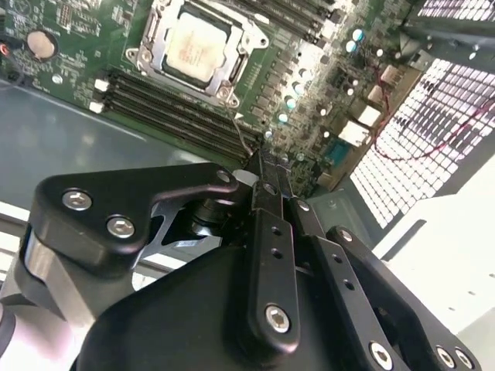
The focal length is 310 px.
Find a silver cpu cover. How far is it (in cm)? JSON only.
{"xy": [198, 44], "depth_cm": 24.2}
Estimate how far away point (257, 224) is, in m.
0.092
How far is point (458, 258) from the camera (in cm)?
41.2
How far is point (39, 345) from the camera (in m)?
0.322
